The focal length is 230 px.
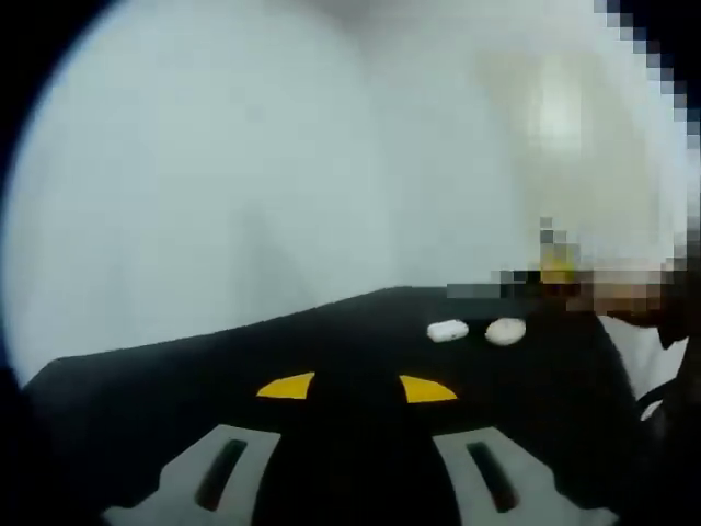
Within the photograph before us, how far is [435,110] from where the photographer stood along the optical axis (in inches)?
25.91

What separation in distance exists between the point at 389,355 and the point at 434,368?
71mm

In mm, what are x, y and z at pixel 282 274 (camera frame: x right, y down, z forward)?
(-197, 11, 581)

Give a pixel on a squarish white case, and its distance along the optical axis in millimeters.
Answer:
(446, 330), 316 millimeters

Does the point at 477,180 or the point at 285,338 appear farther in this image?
the point at 477,180

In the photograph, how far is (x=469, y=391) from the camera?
0.175 meters

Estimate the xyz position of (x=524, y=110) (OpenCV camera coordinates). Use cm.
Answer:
(53.5, -51.5, 46.0)

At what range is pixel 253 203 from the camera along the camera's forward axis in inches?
20.36

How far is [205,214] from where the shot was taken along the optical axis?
0.432 meters

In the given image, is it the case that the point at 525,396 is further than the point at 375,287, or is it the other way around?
the point at 375,287

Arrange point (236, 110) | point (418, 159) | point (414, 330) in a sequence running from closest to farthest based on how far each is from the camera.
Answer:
point (414, 330)
point (236, 110)
point (418, 159)

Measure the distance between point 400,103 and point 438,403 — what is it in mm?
976

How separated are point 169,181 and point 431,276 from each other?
33.35 inches

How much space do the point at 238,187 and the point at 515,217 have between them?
0.783m

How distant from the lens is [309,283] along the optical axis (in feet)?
2.109

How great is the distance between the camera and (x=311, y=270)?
0.646 meters

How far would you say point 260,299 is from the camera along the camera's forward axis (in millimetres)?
536

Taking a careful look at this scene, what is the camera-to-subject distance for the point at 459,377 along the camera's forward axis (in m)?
0.205
